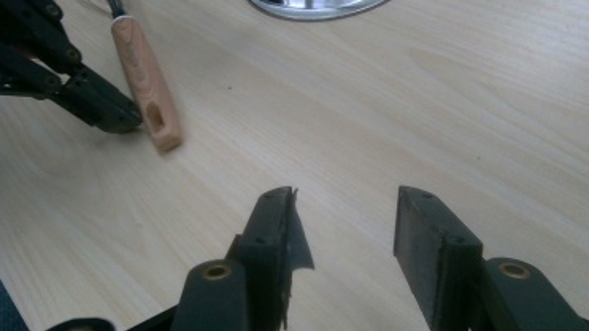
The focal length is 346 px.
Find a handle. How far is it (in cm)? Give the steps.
Location: (146, 78)
Endpoints: (131, 88), (161, 76)
Apparent size = √((161 − 131)² + (88 − 76)²) = 32 px
Actual size ≈ 2.0 cm
Distance from the camera = focal length × actual size ÷ apparent size = 346 × 2.0 ÷ 32 = 21.6 cm
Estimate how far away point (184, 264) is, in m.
0.176
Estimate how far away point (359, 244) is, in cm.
16.8
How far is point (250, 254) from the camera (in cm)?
7.5
